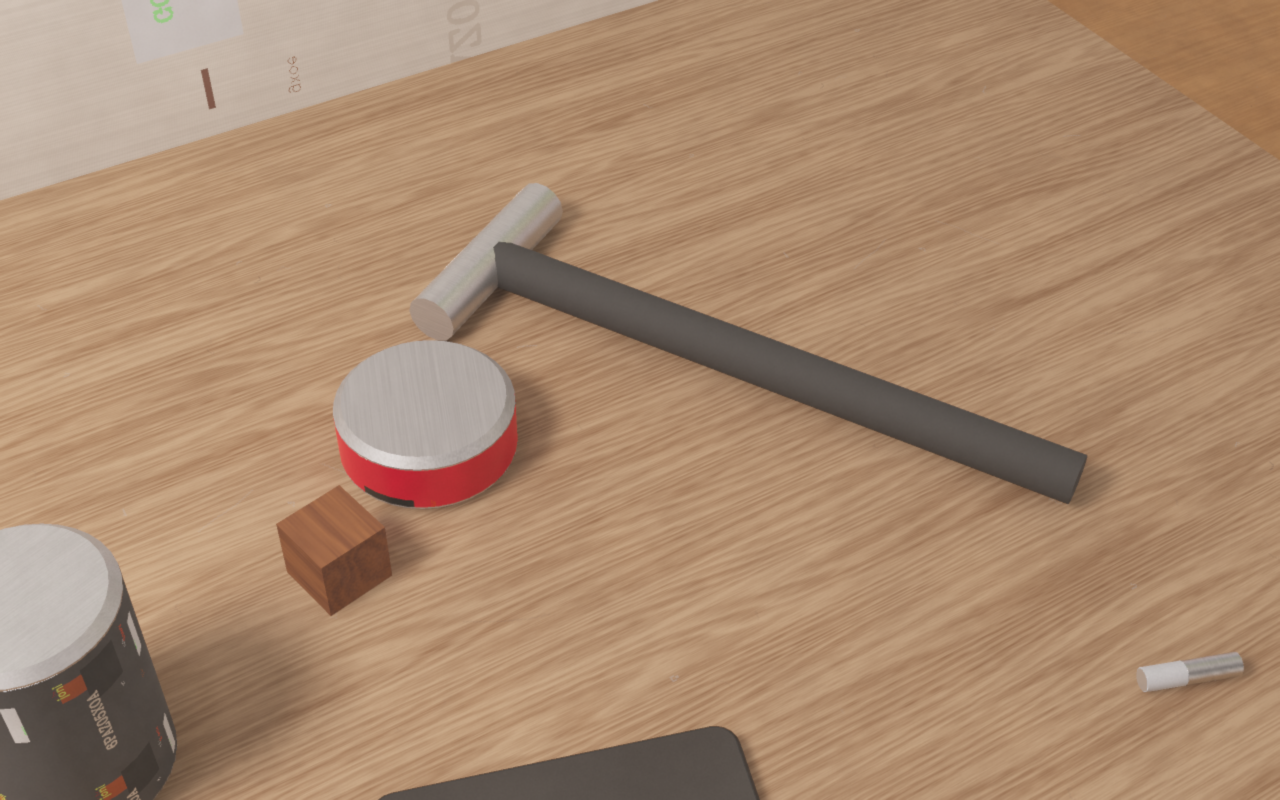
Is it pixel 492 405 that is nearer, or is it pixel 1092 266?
pixel 492 405

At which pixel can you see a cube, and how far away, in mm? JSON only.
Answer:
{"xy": [335, 549], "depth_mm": 670}

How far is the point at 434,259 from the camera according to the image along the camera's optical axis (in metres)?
0.858

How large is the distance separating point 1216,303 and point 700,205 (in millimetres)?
286

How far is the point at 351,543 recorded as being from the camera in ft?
2.207

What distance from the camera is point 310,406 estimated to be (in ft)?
2.549

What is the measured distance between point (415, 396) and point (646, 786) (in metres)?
0.220

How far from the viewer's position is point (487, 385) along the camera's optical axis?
0.740 metres

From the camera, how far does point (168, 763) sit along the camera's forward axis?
2.039ft

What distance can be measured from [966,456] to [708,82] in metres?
0.349

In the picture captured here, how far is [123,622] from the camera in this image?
22.14 inches

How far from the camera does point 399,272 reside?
2.787 ft

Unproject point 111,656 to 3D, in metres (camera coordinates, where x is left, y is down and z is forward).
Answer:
(0.187, 0.091, 0.557)

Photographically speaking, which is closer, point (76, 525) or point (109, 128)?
point (76, 525)

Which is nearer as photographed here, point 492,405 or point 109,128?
point 492,405

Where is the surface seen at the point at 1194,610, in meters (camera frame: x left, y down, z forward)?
(-0.246, 0.093, 0.697)

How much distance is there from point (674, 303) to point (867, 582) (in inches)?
7.20

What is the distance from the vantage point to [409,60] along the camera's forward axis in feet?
3.200

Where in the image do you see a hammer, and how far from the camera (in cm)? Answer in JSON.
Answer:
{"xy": [727, 349], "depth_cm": 77.9}
